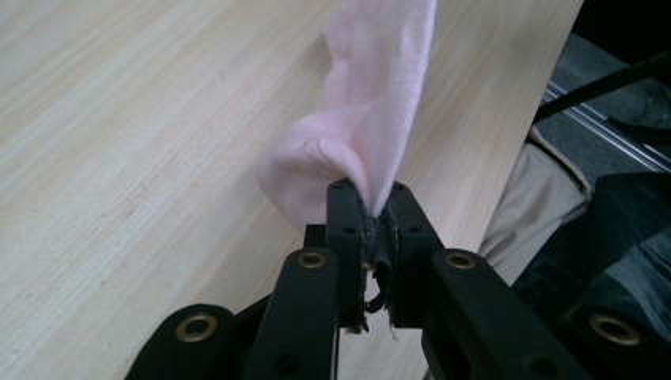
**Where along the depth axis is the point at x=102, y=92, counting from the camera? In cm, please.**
Approximately 16.4cm.

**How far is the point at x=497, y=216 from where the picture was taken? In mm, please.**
The depth is 229mm.

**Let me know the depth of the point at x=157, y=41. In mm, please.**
I'd estimate 180mm.

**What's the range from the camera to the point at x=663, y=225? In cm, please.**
I'd estimate 22.2cm.

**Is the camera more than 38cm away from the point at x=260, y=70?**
no

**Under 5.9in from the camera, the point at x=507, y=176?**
no

